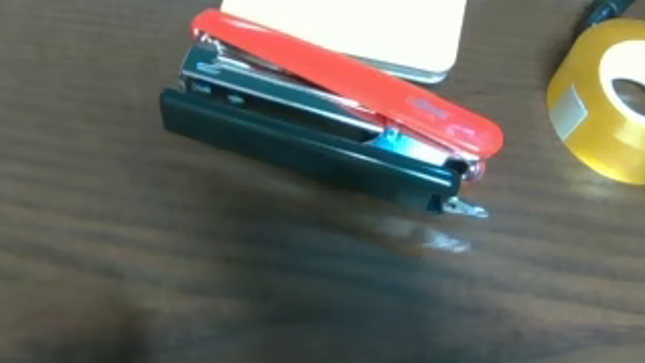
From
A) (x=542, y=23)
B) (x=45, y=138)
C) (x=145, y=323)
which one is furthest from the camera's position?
(x=542, y=23)

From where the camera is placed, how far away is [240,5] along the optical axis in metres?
0.218

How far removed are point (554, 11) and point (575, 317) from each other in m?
0.119

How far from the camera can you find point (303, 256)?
0.194 m

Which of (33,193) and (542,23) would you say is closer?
(33,193)

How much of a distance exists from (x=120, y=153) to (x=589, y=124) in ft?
0.486

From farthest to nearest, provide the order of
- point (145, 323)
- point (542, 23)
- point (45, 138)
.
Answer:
point (542, 23) > point (45, 138) > point (145, 323)

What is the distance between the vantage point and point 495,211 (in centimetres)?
20.9

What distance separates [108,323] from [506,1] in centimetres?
18.2

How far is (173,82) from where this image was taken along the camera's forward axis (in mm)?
217

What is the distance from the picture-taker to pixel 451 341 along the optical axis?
0.188 metres

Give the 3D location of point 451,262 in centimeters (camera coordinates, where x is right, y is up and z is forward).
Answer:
(3.8, -2.4, 19.9)

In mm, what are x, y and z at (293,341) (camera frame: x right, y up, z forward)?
(-8, -44, 182)

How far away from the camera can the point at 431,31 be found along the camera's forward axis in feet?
0.709

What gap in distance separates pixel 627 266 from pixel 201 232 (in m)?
0.130

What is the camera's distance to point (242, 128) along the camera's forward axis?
0.196 meters

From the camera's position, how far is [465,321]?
0.627 feet

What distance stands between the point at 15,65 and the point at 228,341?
116 millimetres

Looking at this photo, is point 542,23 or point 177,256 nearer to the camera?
point 177,256

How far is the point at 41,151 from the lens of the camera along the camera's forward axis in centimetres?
20.0

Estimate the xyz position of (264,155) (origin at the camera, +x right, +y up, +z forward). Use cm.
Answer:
(-1.8, 0.8, 20.1)

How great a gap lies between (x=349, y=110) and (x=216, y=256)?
0.192ft

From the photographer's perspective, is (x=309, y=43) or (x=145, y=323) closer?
(x=145, y=323)
